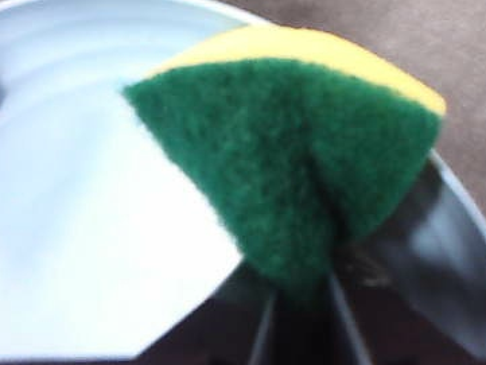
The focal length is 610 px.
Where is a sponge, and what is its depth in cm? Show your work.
Position in the image: (304, 135)
Edge pixels: (203, 42), (384, 218)
Apparent span = √((384 − 203)² + (218 − 42)²) = 252 px
Physical span ≈ 4.9 cm
Distance from the camera = focal length × physical span ÷ apparent span = 610 × 4.9 ÷ 252 = 11.9 cm
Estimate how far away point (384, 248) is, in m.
0.175
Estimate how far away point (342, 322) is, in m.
0.092
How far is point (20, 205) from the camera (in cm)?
20.7
